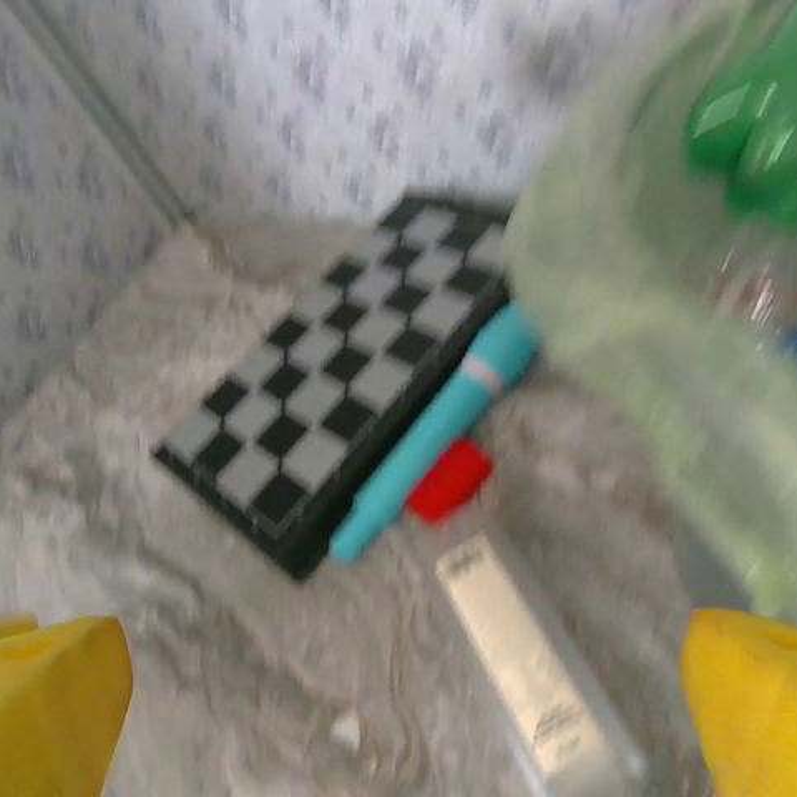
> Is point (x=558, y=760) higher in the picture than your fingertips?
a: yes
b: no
b
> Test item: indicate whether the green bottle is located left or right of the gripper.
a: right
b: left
a
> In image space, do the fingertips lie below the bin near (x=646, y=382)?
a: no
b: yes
b
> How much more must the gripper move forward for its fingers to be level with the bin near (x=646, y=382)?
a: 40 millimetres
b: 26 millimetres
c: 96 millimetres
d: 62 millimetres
d
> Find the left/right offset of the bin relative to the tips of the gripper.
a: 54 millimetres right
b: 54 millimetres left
a
